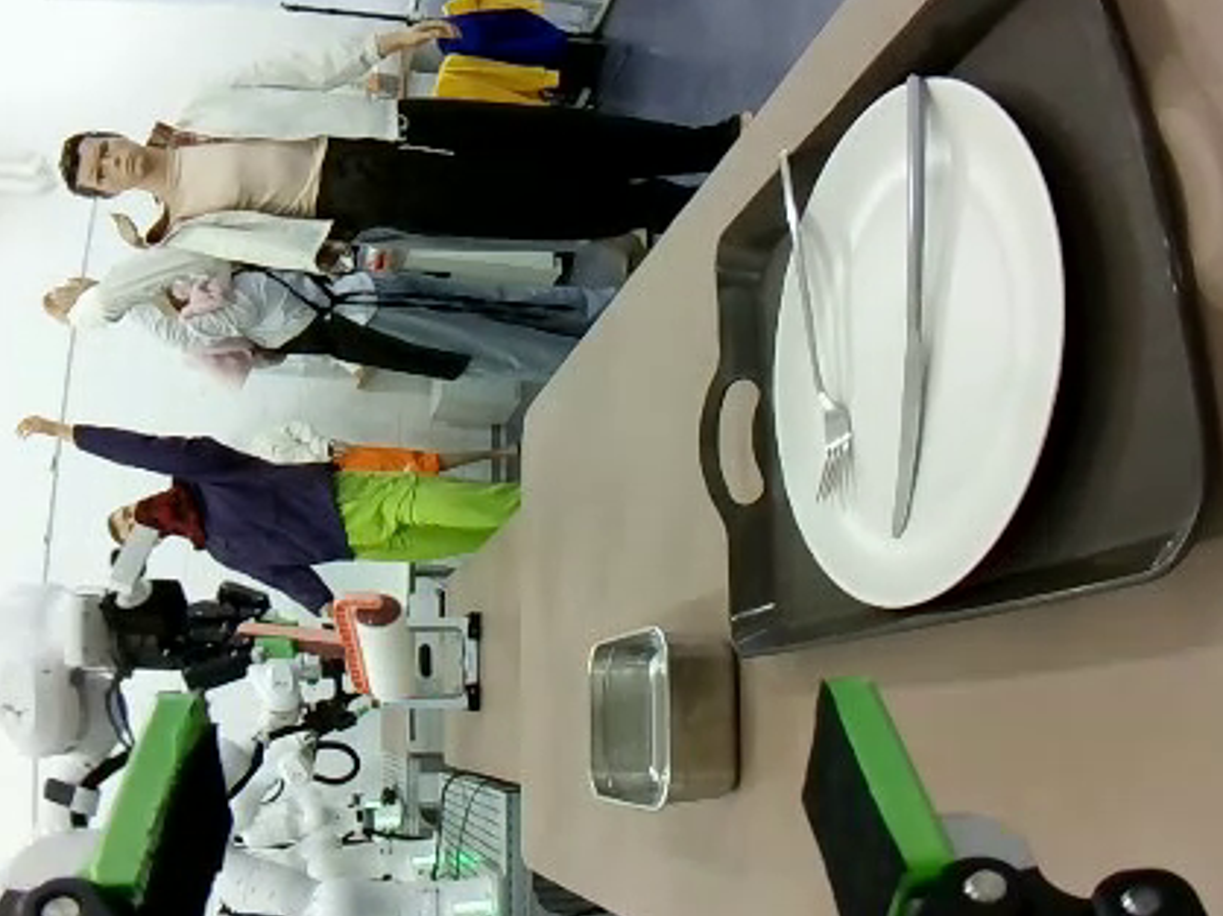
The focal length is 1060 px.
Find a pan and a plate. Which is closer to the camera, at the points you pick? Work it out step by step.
Pan: at (624, 715), depth ≈ 84.1 cm
Plate: at (972, 340), depth ≈ 44.9 cm
Compare the depths: 44.9 < 84.1
Closer: plate
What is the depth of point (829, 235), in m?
0.58
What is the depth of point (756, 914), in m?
0.63
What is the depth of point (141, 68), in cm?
437.7
